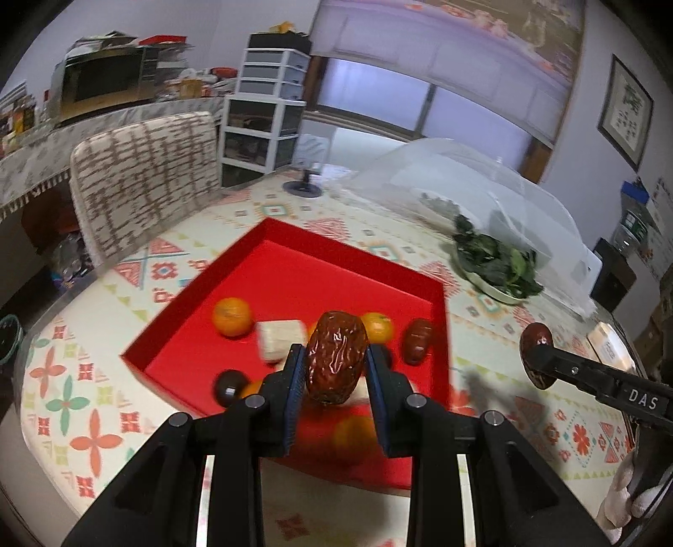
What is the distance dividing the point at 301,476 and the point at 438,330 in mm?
190

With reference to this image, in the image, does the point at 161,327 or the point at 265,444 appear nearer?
the point at 265,444

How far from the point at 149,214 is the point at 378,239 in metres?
0.47

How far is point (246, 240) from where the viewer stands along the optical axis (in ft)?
0.89

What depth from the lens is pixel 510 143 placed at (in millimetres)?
1130

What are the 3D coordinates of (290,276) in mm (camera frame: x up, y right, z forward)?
(8, -49, 281)

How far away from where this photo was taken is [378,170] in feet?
1.58

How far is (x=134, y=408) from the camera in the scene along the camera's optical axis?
0.431ft

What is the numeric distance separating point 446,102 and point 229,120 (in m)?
1.27

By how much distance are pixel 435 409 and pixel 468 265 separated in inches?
14.13

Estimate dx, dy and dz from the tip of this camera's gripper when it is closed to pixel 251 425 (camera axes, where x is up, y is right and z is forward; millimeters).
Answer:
(-6, -24, -66)

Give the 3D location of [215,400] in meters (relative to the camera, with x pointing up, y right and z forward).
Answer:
(-0.079, -0.081, 0.149)

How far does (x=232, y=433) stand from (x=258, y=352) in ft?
0.48

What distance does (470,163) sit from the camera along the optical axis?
483 millimetres

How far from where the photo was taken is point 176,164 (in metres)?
0.45

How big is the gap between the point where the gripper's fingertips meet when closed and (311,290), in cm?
14.8

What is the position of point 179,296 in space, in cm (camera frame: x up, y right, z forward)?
(-1.0, -12.7, 18.2)

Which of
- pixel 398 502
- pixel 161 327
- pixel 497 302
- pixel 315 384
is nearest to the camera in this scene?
pixel 315 384

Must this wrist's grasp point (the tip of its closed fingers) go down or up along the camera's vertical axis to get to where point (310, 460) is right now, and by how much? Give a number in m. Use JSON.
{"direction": "down", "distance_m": 0.085}

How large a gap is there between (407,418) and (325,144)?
476mm

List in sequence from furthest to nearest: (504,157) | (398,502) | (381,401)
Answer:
(504,157) > (398,502) > (381,401)

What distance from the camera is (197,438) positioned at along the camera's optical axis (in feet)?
0.20

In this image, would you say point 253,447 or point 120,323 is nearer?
point 253,447

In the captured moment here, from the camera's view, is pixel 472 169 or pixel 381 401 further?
pixel 472 169

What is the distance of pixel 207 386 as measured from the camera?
166mm

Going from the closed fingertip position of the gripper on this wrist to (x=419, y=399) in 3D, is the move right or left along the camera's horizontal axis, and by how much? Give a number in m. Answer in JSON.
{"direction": "right", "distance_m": 0.027}

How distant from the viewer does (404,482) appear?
5.62 inches
